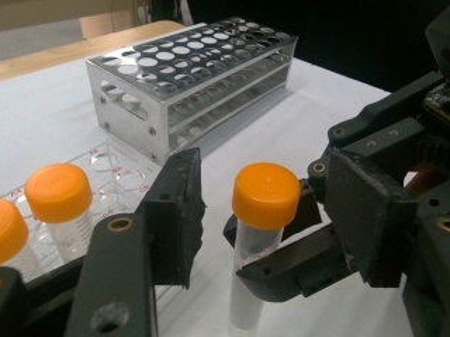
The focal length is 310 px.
> If the photo is flipped horizontally, on which side of the orange-capped tube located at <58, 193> would the orange cap located at <265, 201> appear: right or left?
[1] left [2] right
1
> For a person facing the camera, which one is on their left, the orange-capped tube or the orange cap located at <265, 201>?
[1] the orange-capped tube [2] the orange cap
2
